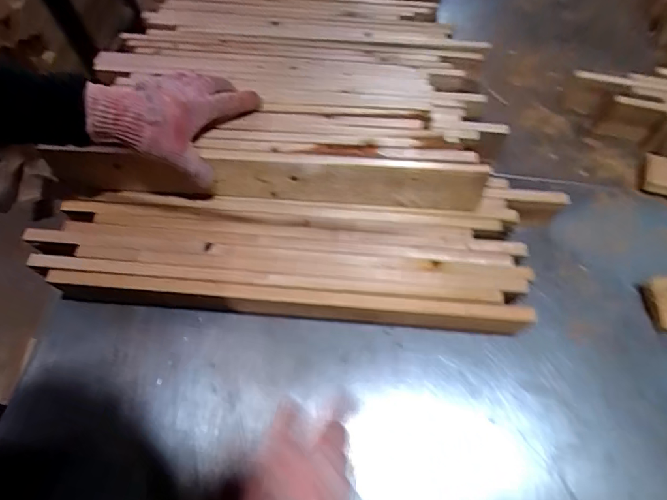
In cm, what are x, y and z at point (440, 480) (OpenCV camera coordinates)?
(10.6, 22.9, 41.0)

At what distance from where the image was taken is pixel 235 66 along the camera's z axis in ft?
2.108

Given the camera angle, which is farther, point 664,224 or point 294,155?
point 664,224

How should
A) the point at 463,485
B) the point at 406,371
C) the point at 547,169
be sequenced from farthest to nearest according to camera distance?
1. the point at 547,169
2. the point at 406,371
3. the point at 463,485

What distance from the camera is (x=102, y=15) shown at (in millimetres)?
997

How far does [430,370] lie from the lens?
0.458 meters

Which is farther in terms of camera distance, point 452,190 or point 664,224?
point 664,224

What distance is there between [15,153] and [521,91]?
156.3cm

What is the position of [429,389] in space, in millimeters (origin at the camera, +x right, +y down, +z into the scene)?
(105, 151, 449)

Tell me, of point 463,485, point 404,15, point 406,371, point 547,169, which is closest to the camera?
point 463,485

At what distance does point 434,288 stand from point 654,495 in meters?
0.282

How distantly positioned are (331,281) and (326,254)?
33 mm

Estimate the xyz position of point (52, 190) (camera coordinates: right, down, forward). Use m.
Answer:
(-0.906, -0.193, 1.334)

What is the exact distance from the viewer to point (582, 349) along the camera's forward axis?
466 millimetres

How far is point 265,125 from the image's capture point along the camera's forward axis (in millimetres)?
477

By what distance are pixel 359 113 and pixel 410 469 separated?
38.5cm

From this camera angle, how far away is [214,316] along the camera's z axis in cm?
49.6

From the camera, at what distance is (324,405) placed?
17.35 inches

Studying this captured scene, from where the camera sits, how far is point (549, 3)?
767 millimetres

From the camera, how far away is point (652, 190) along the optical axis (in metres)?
0.543

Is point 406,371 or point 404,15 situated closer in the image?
point 406,371

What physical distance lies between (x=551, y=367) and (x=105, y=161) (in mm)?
555

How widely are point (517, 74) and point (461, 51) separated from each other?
119 millimetres
